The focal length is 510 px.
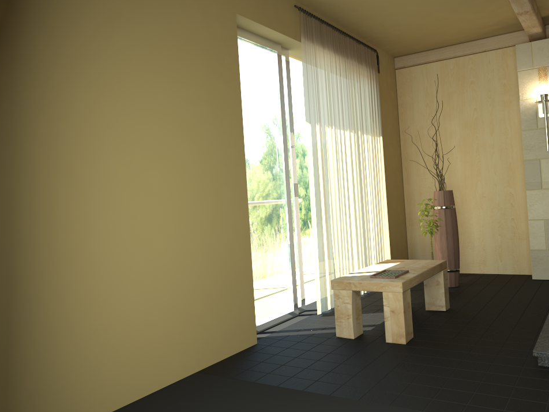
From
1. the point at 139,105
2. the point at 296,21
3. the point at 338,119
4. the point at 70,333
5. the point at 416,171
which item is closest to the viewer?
the point at 70,333

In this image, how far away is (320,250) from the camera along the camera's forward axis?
4.36m

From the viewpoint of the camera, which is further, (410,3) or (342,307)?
(410,3)

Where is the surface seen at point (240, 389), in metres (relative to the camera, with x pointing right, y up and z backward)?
(-0.18, -0.97, -2.73)

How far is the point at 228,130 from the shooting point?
3423 millimetres

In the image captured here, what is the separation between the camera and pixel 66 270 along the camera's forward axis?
2346 mm

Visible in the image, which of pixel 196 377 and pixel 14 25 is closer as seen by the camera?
pixel 14 25

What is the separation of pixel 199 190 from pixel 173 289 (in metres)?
0.62

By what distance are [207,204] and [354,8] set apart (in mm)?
2505

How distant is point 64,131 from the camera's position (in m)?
2.37

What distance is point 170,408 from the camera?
2.53 meters

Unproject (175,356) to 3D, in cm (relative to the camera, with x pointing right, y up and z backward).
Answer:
(-56, -85, -291)

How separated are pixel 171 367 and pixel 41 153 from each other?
1.37 metres

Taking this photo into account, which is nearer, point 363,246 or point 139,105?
point 139,105

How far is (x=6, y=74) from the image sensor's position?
7.03ft

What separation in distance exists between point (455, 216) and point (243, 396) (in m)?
3.39

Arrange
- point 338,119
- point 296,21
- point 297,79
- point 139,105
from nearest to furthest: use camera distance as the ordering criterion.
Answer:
point 139,105 < point 296,21 < point 338,119 < point 297,79

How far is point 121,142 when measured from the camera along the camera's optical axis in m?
2.65

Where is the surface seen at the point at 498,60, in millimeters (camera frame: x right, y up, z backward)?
(2490, 1619, -5676)

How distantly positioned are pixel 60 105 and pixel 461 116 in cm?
479

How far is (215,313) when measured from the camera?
3.22 metres

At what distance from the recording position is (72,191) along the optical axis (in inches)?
94.1

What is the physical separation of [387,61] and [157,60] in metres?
3.91
